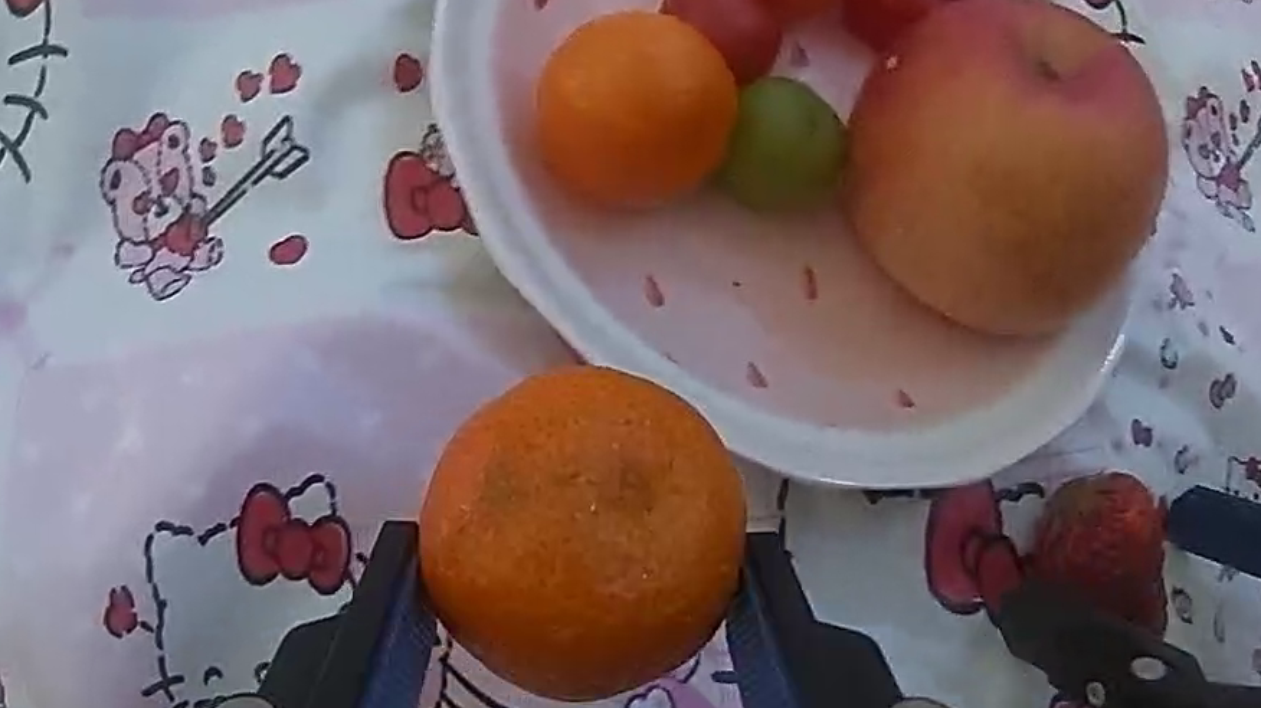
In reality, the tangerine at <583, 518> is 4 cm wide.
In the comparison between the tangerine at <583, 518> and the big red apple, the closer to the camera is the tangerine.
